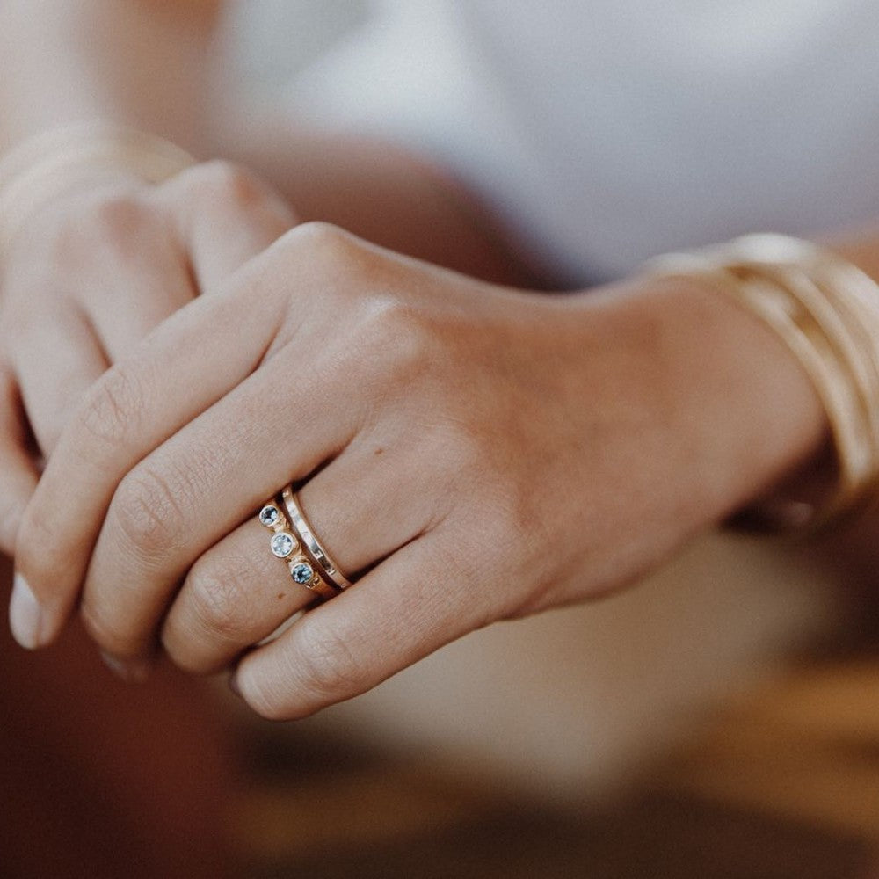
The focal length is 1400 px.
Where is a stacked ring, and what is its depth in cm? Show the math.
Location: (294, 552)
Opposite edges: (263, 506), (325, 598)
Size in pixels = sqrt((325 - 263)^2 + (598 - 506)^2) = 111 px
Physical size: about 1.8 cm
Distance = focal length * physical size / size in pixels = 1400 * 1.8 / 111 = 22.7 cm
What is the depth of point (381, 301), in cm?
23.3
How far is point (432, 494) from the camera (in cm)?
22.8
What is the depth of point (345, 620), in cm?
22.7
